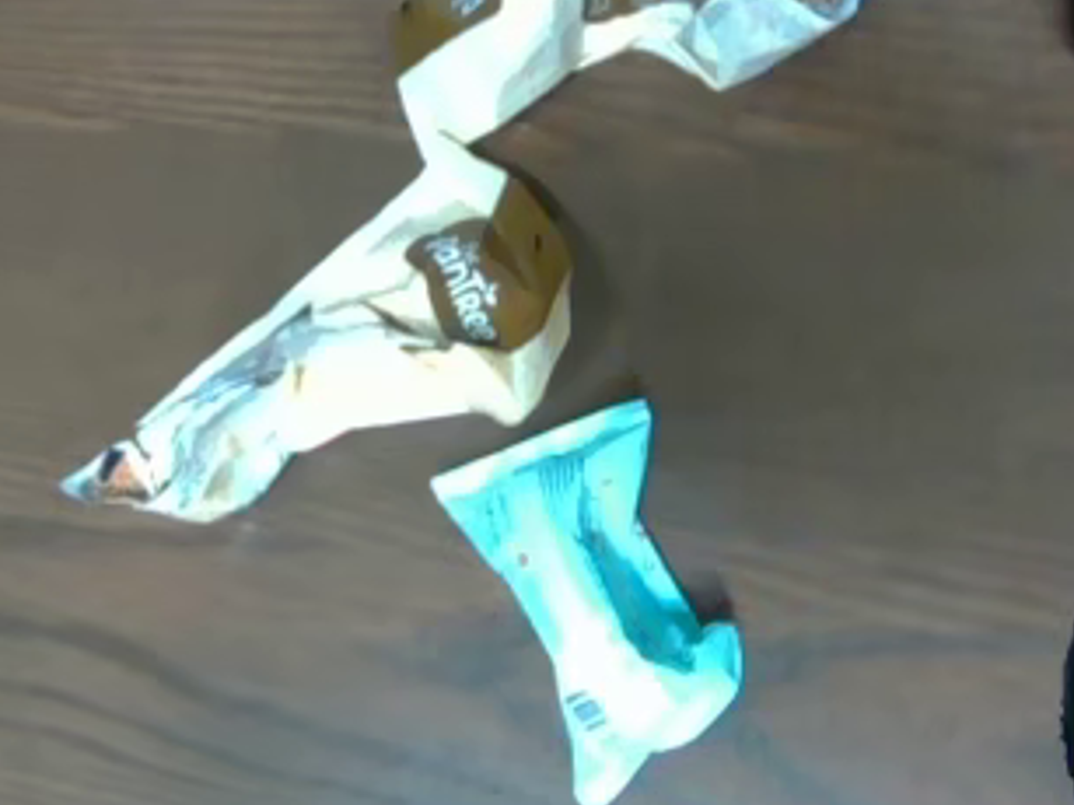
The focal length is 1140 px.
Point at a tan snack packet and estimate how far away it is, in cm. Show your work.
Pixel: (418, 334)
Opposite edges: (219, 517), (547, 217)
Apparent size = sqrt((547 - 219)**2 + (517 - 217)**2) = 445 px
Physical size ~ 17.4 cm
Depth = focal length * physical size / apparent size = 1140 * 17.4 / 445 = 44.6 cm
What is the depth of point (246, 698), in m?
0.443
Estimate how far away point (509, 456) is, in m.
0.429
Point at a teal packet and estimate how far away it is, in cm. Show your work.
Pixel: (540, 498)
Opposite edges: (536, 438), (678, 747)
Apparent size = sqrt((678 - 536)**2 + (747 - 438)**2) = 340 px
Physical size ~ 11.4 cm
Depth = focal length * physical size / apparent size = 1140 * 11.4 / 340 = 38.2 cm
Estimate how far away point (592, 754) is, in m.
0.381
